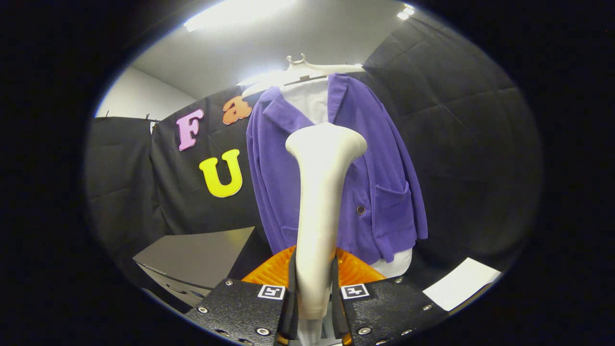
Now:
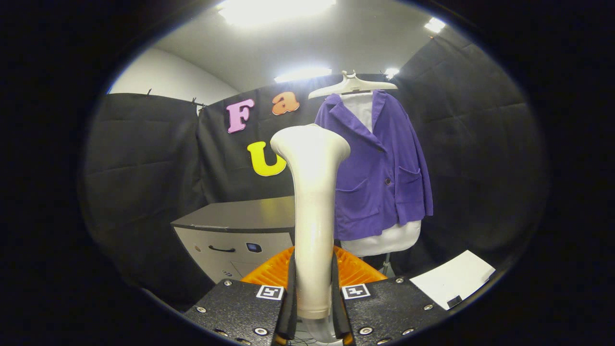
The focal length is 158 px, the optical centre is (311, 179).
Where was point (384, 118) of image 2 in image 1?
[347, 111]
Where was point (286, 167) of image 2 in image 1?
[243, 185]
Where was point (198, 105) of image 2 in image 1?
[151, 122]
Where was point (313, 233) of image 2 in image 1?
moved
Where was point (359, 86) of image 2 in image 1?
[309, 73]
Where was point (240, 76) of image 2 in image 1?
[199, 84]
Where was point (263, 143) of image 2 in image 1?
[215, 159]
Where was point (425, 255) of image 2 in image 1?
[418, 263]
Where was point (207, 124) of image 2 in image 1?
[159, 142]
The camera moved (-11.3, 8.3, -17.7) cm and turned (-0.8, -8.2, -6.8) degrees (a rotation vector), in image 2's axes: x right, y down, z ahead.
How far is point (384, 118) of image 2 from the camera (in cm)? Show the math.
In image 1: (347, 111)
Lens distortion: too large to triangulate
Depth ≈ 51.0 cm
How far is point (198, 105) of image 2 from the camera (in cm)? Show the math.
In image 1: (151, 122)
Lens distortion: too large to triangulate
Depth ≈ 112.1 cm
